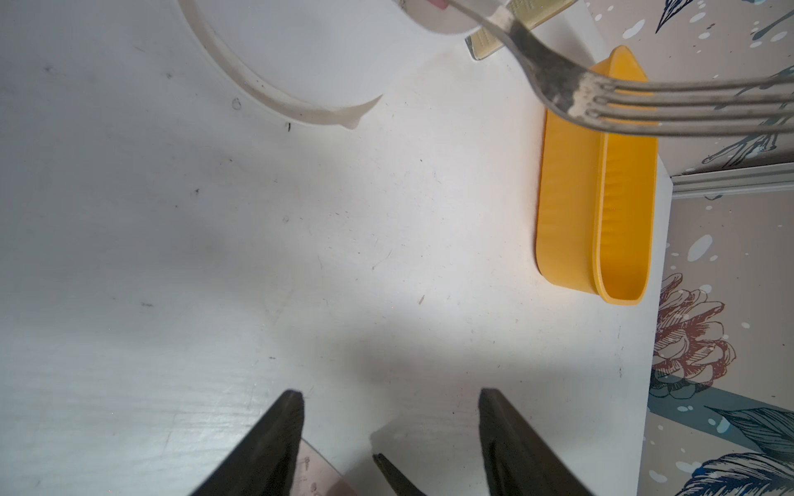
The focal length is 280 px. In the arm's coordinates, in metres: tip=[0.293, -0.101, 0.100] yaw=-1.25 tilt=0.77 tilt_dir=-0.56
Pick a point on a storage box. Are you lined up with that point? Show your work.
Storage box: at (566, 215)
Spot straight below the gripper: (304, 331)
Offset right in the image ≈ 0.244 m
Offset up in the image ≈ 0.073 m
Image right, in the arm's axes = (cos(yaw), sin(yaw)) = (cos(-1.25), sin(-1.25)) = (0.315, -0.949)
Image up, in the arm's axes = (-sin(yaw), cos(yaw)) = (0.949, 0.315)
Move = offset right × image right + offset up × image up = 0.244 × (0.315, -0.949) + 0.073 × (0.949, 0.315) = (0.146, -0.209) m
Target = tip + move = (0.293, -0.101) + (0.146, -0.209) = (0.439, -0.310) m
Distance to move = √(0.146² + (-0.209)²) = 0.255 m
Lined up (within 0.02 m)? 0.255 ≥ 0.02, so no
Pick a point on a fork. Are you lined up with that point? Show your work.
Fork: at (644, 102)
Spot straight below the gripper: (304, 331)
Offset right in the image ≈ 0.063 m
Offset up in the image ≈ 0.093 m
Image right, in the arm's axes = (cos(yaw), sin(yaw)) = (cos(-1.25), sin(-1.25)) = (0.315, -0.949)
Image up, in the arm's axes = (-sin(yaw), cos(yaw)) = (0.949, 0.315)
Move = offset right × image right + offset up × image up = 0.063 × (0.315, -0.949) + 0.093 × (0.949, 0.315) = (0.108, -0.030) m
Target = tip + move = (0.293, -0.101) + (0.108, -0.030) = (0.401, -0.131) m
Distance to move = √(0.108² + (-0.030)²) = 0.112 m
Lined up (within 0.02 m)? 0.112 ≥ 0.02, so no
